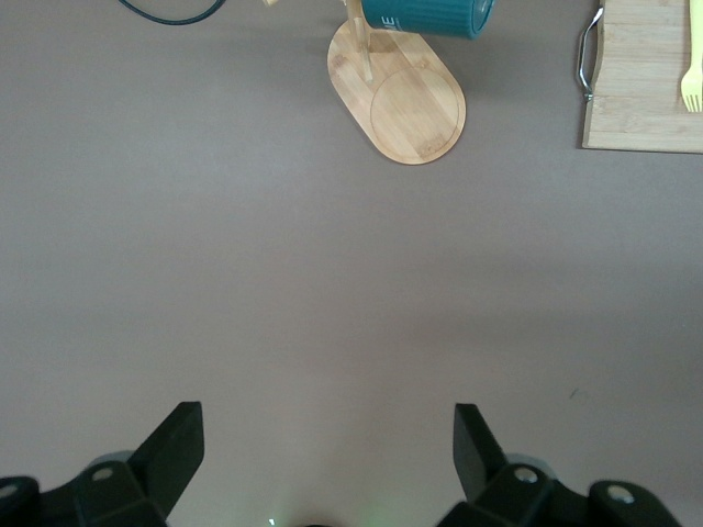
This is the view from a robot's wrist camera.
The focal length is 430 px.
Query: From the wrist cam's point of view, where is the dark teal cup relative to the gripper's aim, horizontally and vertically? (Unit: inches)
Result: right 3.1 inches; up 10.1 inches
